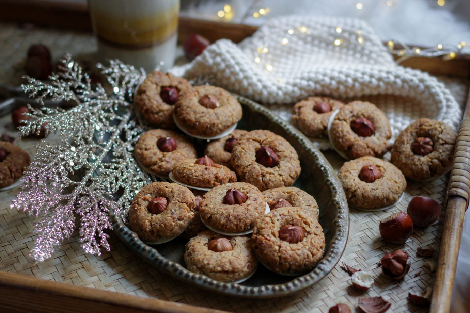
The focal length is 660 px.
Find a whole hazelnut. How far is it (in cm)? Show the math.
Pixel: (396, 228)
Endpoints: (381, 235), (412, 220)
Size in pixels = √((412 − 381)² + (235 − 220)²) = 34 px
Actual size ≈ 2.3 cm
Distance = focal length × actual size / size in pixels = 660 × 2.3 / 34 = 44.6 cm
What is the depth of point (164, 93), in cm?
52.3
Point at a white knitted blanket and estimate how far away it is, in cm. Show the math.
Pixel: (324, 70)
Endpoints: (175, 67), (460, 107)
Size in pixels = √((460 − 175)² + (107 − 67)²) = 288 px
Actual size ≈ 24.8 cm
Distance = focal length × actual size / size in pixels = 660 × 24.8 / 288 = 56.8 cm
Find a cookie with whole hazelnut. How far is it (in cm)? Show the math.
Pixel: (220, 257)
Endpoints: (185, 251), (258, 263)
Size in pixels = √((258 − 185)² + (263 − 251)²) = 74 px
Actual size ≈ 4.7 cm
Distance = focal length × actual size / size in pixels = 660 × 4.7 / 74 = 41.9 cm
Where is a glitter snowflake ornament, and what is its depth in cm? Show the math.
Pixel: (82, 157)
Endpoints: (49, 257), (99, 64)
Size in pixels = √((99 − 49)² + (257 − 64)²) = 199 px
Actual size ≈ 14.4 cm
Distance = focal length × actual size / size in pixels = 660 × 14.4 / 199 = 47.8 cm
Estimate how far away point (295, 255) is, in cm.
40.8
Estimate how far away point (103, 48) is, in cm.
59.2
